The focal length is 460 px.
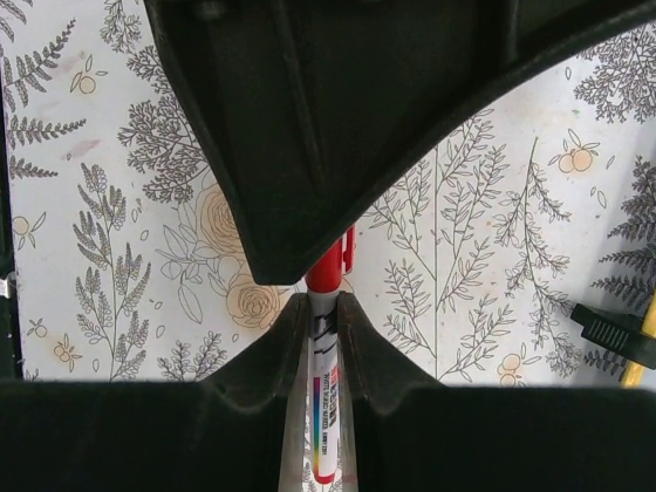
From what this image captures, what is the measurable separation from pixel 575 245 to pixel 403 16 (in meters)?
0.183

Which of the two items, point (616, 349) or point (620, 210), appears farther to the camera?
point (620, 210)

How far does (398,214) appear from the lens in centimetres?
22.0

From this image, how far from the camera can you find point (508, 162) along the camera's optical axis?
0.712 ft

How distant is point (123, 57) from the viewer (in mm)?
204

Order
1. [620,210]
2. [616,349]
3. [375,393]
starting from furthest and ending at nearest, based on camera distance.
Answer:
[620,210], [616,349], [375,393]

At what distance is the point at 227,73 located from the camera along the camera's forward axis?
3.55 inches

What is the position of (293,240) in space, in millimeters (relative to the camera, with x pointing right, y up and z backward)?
(-9, 1, -119)

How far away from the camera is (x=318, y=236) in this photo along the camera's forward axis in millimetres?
117

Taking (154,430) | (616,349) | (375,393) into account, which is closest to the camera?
(154,430)

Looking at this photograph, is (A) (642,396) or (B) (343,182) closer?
(A) (642,396)

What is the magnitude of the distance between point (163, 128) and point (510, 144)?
0.161m

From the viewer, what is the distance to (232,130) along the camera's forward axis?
3.90 inches

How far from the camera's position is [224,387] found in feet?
0.254

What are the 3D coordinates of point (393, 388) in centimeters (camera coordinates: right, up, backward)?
(1.1, -2.4, -7.8)

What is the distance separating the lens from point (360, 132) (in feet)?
0.322

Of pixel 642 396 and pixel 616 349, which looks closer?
pixel 642 396

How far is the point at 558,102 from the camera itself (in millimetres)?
213

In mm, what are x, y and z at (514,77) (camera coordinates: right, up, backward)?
(33, 29, -80)

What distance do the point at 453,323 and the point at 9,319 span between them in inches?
8.64

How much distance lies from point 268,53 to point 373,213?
0.453 ft

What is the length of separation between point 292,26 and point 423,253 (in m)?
0.158

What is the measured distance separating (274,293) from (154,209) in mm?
69
